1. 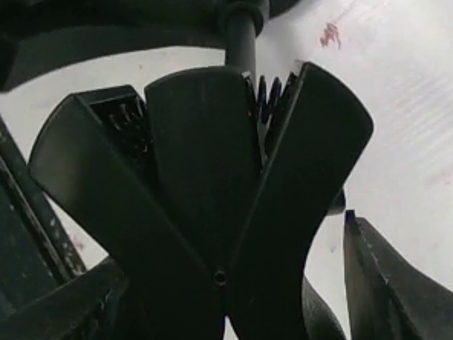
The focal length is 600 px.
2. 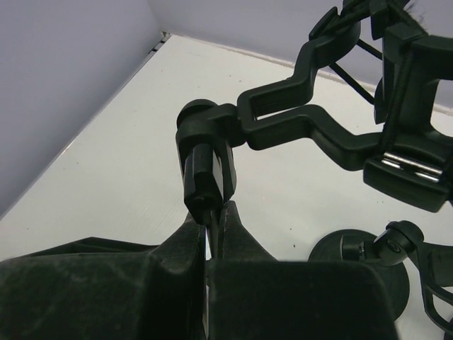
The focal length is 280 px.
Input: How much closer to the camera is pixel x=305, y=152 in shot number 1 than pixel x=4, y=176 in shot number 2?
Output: 40.2 cm
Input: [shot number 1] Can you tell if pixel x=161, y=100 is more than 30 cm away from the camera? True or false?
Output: false
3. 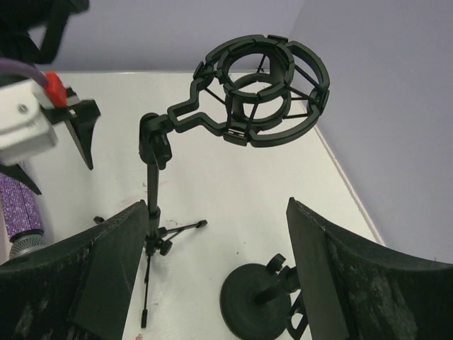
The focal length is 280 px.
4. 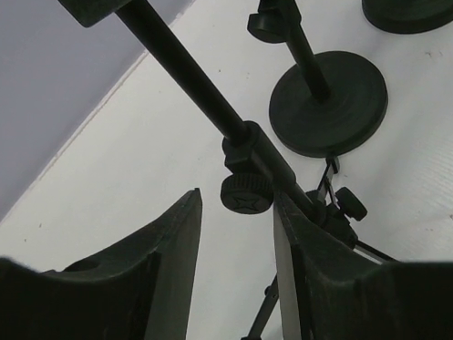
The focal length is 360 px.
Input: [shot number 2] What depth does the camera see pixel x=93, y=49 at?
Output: 55.6 cm
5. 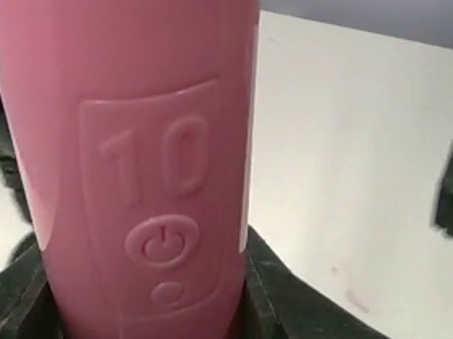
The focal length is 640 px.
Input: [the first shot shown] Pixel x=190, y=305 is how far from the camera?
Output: 10.6 cm
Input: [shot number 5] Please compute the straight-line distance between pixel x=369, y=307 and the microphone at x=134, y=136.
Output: 51.5 cm
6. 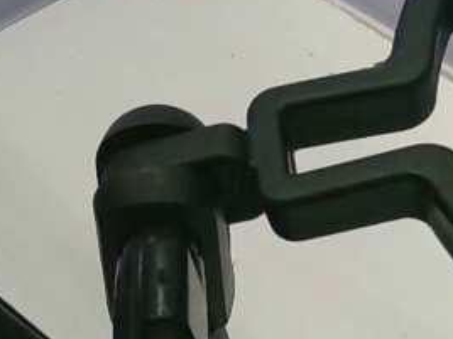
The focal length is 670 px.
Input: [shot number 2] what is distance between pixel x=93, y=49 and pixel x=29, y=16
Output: 12.0 cm
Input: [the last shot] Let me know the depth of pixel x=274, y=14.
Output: 60.2 cm
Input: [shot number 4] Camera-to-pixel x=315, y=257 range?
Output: 8.0 cm
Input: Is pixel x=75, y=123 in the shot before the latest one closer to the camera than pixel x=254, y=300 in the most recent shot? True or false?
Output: true
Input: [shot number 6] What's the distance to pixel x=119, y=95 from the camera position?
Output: 53.8 cm
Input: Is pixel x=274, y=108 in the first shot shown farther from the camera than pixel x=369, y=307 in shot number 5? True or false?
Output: false
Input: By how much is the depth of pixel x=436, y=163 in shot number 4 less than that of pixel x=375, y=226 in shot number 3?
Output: 29.8 cm
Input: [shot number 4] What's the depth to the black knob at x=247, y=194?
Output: 14.3 cm
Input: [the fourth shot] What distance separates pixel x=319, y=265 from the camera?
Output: 7.3 cm
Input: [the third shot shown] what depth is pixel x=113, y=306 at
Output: 10.3 cm
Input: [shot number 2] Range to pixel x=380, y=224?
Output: 36.5 cm
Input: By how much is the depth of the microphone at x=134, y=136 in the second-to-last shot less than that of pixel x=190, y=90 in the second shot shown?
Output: 46.6 cm
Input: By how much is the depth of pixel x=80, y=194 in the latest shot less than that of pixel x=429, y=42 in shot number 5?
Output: 32.6 cm
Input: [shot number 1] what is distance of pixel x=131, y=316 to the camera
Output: 10.3 cm
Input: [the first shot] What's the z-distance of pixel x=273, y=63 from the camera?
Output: 39.9 cm
